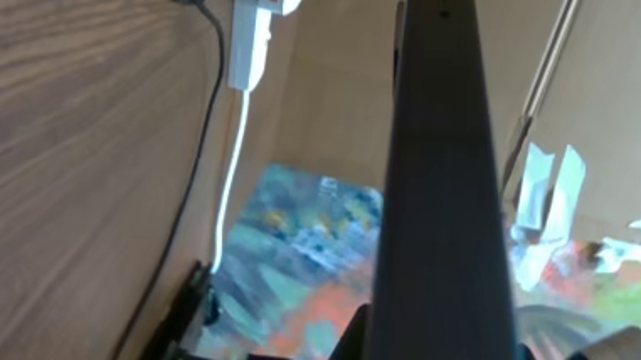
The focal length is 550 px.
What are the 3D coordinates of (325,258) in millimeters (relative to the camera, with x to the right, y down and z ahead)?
(15, 166, 1199)

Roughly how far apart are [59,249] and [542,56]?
822 millimetres

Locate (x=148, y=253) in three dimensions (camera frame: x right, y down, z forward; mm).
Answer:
(-141, 60, 487)

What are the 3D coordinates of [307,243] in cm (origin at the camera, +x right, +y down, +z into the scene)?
(-2.4, 13.1, 118.6)

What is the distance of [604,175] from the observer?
3.296 ft

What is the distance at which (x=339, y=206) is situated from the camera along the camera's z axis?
112.7cm

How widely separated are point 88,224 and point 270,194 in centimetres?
78.1

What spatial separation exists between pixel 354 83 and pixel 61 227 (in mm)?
710

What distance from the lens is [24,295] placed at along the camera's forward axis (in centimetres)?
30.7

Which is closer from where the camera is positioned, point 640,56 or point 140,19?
point 140,19

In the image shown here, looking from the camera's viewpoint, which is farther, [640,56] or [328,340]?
[328,340]

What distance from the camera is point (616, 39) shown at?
0.870 meters

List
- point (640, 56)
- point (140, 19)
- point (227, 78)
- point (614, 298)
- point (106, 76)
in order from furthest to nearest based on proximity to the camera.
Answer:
1. point (614, 298)
2. point (640, 56)
3. point (227, 78)
4. point (140, 19)
5. point (106, 76)

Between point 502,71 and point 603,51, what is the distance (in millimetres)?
179

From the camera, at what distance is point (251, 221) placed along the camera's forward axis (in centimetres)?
117.3

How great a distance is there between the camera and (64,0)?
26.2 centimetres

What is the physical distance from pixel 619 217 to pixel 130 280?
96.0cm

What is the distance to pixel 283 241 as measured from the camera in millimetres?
1192

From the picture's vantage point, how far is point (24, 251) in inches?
11.60

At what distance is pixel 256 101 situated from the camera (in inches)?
30.29

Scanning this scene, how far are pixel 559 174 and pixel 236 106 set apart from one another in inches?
26.57

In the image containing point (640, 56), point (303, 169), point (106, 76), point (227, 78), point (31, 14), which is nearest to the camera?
point (31, 14)

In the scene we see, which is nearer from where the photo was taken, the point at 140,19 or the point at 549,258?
the point at 140,19
